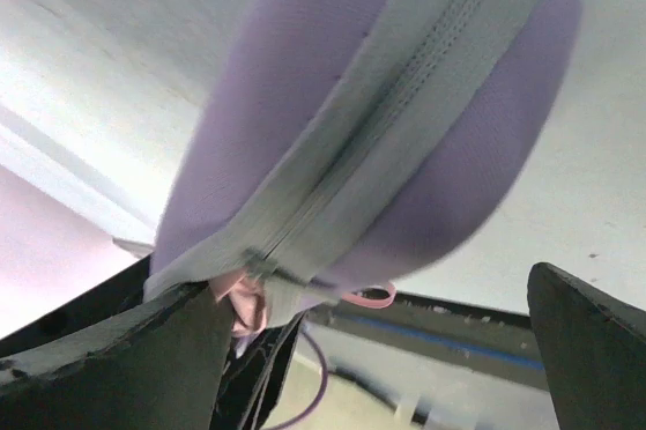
Find: distance between gripper tips and the case at pixel x=272, y=132. Give it in cm. Reply in plain English. Answer: 6.0cm.
